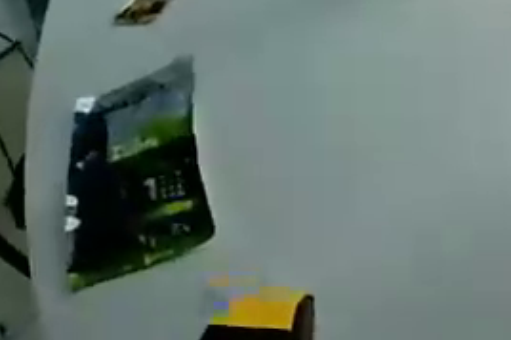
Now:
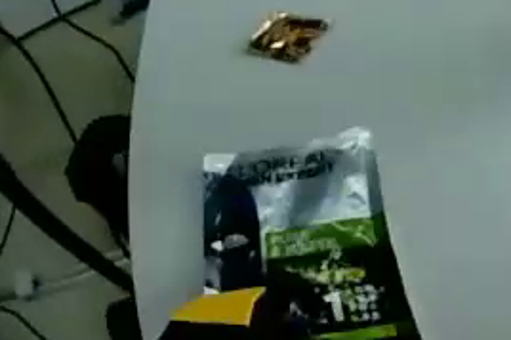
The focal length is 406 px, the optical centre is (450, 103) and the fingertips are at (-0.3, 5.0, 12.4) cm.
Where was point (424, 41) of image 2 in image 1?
out of view
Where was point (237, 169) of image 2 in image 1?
[98, 105]
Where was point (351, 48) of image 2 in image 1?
[195, 3]
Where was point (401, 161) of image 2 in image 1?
[224, 83]
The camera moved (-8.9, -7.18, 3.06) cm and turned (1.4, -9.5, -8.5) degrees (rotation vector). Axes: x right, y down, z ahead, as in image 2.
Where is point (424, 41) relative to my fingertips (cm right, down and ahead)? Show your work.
Same point in image 1: out of view, so can't triangulate
Estimated depth ~ 33.8 cm
Right of the camera = (x - centre x) * depth / focal length = (424 - 450) * 33.8 / 406 = -2.2 cm
Down from the camera = (y - centre y) * depth / focal length = (41 - 103) * 33.8 / 406 = -5.2 cm
Offset = (right, down, depth) - fingertips = (-2.2, -5.2, 33.8) - (-0.3, 5.0, 12.4) = (-1.9, -10.2, 21.4) cm
Between the fingers? no
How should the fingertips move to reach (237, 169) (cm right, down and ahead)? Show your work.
Same point in image 1: (98, 105)
Lens distortion: too large to triangulate
Estimated depth ~ 23.4 cm
Right of the camera ~ -13.8 cm
Down from the camera ~ 4.2 cm
Offset = (right, down, depth) - fingertips = (-13.8, 4.2, 23.4) - (-0.3, 5.0, 12.4) = (-13.5, -0.8, 11.0) cm
Between the fingers? no
